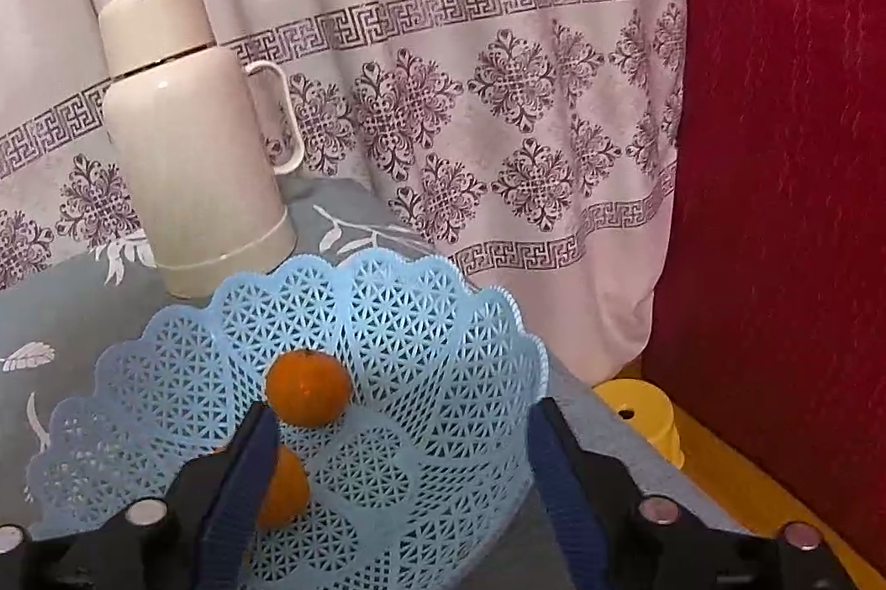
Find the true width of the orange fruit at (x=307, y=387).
4.1 centimeters
